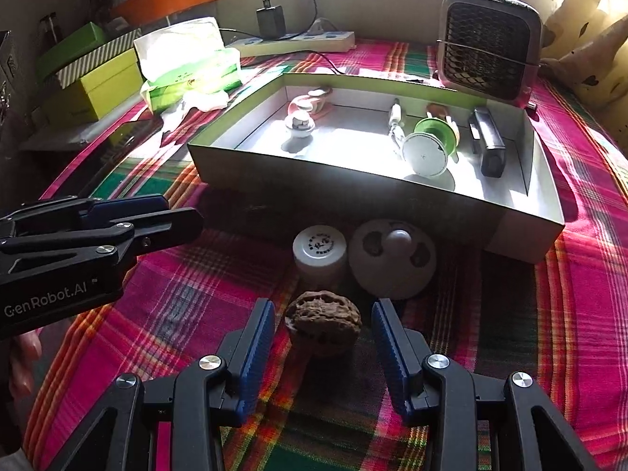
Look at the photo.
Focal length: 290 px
For someone facing the lens head-on, which arm, left or right, could reach the green tissue pack without crossing their body?

Right.

If the frame stays fixed, which way must the picture move to put the black case at pixel column 488, row 143 in the centre, right or left?

Left.

Suppose a light puff of air blows the green tissue pack slightly toward the camera's left. Do the green tissue pack and the round white gadget end up closer together or further apart?

Further apart.

